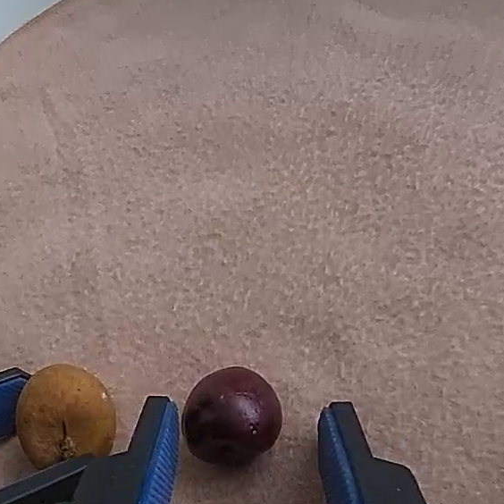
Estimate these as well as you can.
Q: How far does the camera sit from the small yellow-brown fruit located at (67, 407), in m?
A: 0.126 meters
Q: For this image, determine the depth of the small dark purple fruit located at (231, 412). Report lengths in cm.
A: 11.9 centimeters
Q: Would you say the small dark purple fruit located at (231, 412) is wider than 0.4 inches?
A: yes
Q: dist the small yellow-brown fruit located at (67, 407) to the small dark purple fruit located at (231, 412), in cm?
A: 4.0 centimeters
